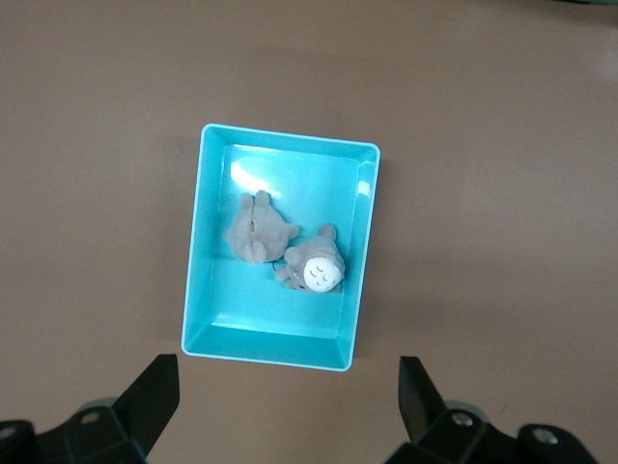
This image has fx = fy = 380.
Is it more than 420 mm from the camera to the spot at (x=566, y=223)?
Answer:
yes
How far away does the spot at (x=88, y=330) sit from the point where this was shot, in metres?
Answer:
0.617
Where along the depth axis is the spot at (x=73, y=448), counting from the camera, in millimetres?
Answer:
92
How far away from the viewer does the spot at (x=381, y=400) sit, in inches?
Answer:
25.3
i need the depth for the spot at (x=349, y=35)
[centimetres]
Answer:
58.9
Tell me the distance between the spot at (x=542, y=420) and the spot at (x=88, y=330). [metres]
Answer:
0.798
